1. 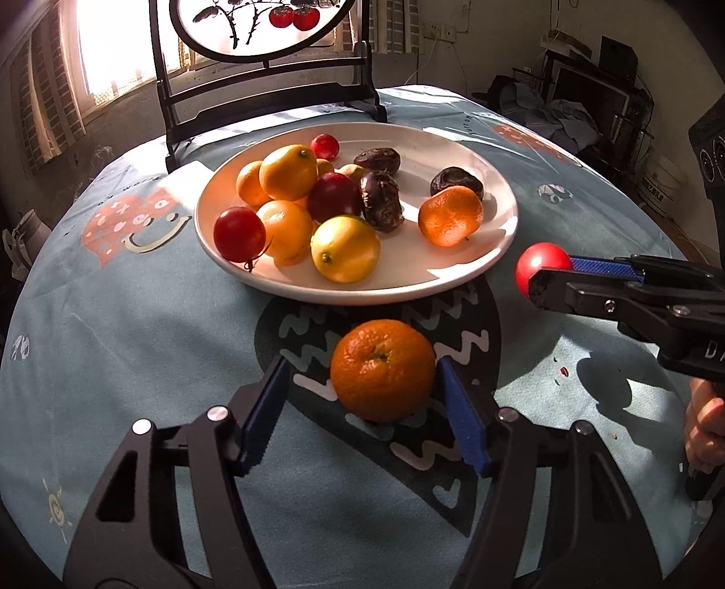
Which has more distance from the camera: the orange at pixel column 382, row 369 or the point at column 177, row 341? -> The point at column 177, row 341 is more distant.
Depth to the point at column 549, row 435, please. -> It's about 6.3 cm away.
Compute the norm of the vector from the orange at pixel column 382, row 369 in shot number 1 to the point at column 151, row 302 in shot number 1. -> About 17.1 cm, straight-line.
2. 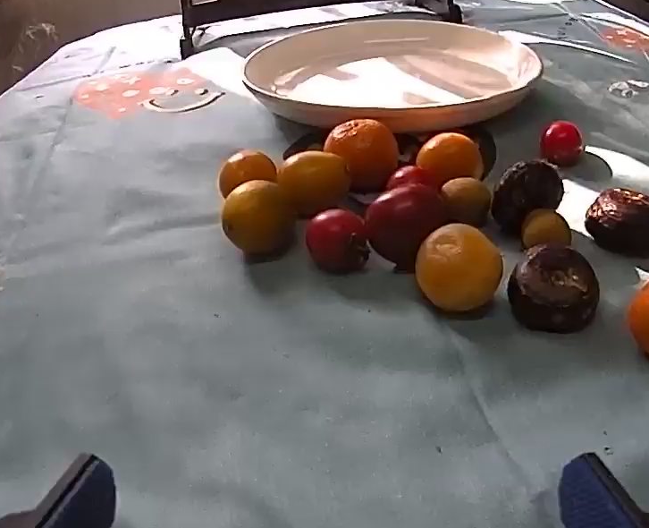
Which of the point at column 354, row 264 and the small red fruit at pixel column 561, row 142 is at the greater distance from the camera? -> The small red fruit at pixel column 561, row 142 is the more distant one.
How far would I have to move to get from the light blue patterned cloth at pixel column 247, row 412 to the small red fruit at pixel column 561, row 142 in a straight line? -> That's roughly 27.0 cm.
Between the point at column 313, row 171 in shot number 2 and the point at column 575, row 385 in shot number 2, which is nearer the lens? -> Looks like the point at column 575, row 385 in shot number 2.
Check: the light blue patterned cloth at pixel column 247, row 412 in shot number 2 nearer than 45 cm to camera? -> yes
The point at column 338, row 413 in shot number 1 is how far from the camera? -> I'd estimate 12.3 cm.
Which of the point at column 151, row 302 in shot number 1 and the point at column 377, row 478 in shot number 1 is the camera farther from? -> The more distant is the point at column 151, row 302 in shot number 1.
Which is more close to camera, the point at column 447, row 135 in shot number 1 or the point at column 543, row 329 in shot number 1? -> The nearer one is the point at column 543, row 329 in shot number 1.
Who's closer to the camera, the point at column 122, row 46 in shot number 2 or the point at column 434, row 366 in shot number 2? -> The point at column 434, row 366 in shot number 2, it seems.
